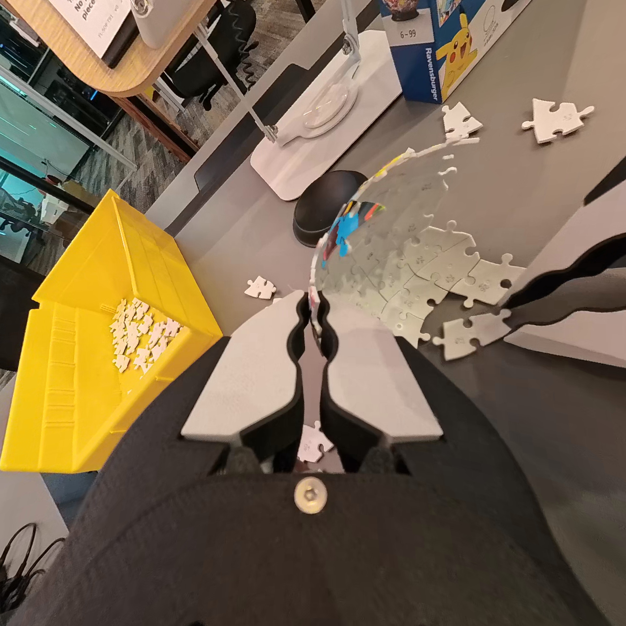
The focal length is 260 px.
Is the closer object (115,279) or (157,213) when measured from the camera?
(115,279)

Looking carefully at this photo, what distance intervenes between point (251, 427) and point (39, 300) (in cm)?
52.9

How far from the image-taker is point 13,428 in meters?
0.262

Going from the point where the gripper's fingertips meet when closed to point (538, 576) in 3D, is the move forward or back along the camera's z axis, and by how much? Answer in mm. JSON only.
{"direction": "back", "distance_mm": 102}

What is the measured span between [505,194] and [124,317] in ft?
1.706

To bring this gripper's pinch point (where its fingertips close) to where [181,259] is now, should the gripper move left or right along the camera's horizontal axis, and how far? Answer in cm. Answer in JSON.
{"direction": "left", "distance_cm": 19.5}

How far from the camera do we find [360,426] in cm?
6.5

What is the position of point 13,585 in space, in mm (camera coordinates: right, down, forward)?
(-395, 360, 347)

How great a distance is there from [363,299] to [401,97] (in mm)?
242

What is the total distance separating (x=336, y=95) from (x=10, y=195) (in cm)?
672.6

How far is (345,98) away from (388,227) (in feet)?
0.796

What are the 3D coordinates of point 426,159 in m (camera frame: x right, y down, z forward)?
(0.054, -0.073, 0.125)

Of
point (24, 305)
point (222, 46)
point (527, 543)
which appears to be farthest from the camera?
point (222, 46)

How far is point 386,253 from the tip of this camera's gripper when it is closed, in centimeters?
6.7

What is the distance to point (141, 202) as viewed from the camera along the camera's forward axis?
9.066ft

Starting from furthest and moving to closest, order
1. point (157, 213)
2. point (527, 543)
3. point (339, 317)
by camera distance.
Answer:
point (157, 213) → point (339, 317) → point (527, 543)

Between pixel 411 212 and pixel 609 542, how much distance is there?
18.1 centimetres

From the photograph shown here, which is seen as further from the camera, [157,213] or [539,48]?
[157,213]

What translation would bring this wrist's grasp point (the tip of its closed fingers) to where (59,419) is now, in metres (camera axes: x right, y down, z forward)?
(-0.282, 0.129, 0.150)

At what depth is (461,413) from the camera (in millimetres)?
68

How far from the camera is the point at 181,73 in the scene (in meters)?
1.384

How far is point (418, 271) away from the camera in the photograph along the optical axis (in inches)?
7.22

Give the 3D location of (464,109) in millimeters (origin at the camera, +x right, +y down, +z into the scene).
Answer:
(129, -174, 224)

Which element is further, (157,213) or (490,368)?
(157,213)

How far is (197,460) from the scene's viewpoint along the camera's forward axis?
0.058 meters

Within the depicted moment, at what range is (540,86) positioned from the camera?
0.198 meters

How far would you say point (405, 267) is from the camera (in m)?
0.184
